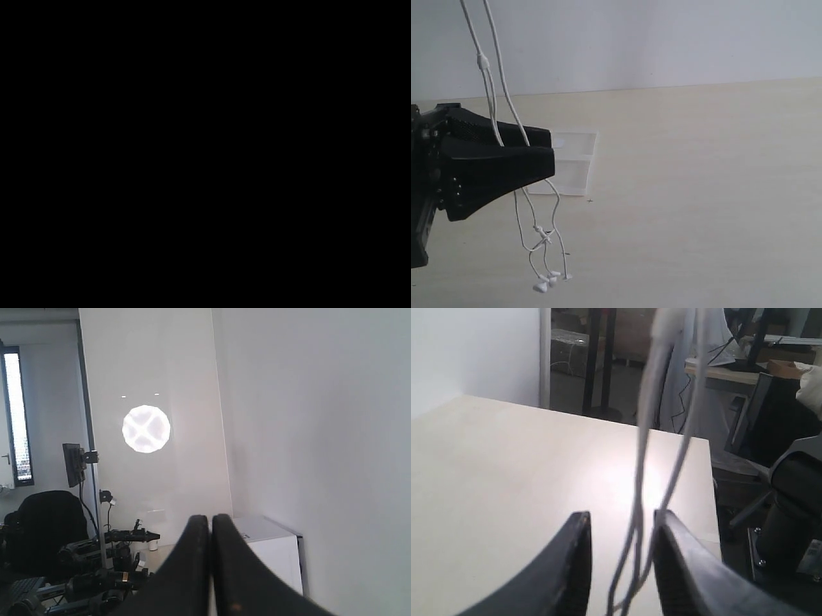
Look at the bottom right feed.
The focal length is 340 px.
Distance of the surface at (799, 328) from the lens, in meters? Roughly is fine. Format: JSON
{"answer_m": 3.19}
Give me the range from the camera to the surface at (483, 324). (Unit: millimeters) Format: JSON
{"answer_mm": 999}
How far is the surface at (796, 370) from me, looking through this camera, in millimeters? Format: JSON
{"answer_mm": 1315}
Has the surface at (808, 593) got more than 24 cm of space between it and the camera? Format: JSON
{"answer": true}
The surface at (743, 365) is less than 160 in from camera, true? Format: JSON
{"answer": true}
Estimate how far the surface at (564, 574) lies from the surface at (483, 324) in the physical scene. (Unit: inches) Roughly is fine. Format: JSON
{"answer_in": 43}
